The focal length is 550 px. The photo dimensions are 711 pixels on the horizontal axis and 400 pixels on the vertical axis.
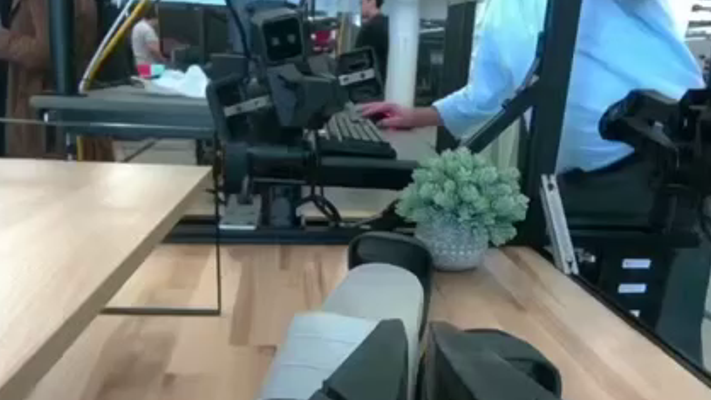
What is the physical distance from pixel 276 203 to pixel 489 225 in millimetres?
280

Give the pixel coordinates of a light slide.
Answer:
(335,336)

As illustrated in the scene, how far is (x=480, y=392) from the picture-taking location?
71 millimetres

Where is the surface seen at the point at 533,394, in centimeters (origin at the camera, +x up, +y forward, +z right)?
(-2.6, 7.1, 2.4)

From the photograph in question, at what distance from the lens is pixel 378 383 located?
74 millimetres

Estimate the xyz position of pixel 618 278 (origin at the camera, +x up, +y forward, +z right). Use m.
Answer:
(-0.123, 0.848, 0.414)

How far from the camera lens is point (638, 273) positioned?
2.790ft

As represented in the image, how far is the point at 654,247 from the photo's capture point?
844 millimetres

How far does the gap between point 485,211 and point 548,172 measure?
169mm

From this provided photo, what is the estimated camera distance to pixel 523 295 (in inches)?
23.41

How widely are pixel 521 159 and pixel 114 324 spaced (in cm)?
54.3

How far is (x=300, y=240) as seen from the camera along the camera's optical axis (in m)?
0.725

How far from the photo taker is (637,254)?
2.760ft

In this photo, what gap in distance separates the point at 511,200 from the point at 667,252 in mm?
373

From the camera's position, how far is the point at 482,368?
79 mm
